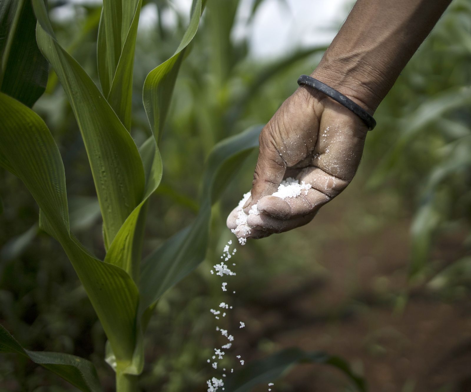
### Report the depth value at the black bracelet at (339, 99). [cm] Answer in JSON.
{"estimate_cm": 44.7}

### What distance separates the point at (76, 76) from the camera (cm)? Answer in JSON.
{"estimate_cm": 41.1}

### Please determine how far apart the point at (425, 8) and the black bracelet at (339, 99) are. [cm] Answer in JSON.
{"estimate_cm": 9.4}

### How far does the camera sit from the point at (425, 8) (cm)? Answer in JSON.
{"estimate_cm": 42.4}

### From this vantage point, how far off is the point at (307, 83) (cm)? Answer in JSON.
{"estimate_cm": 45.6}

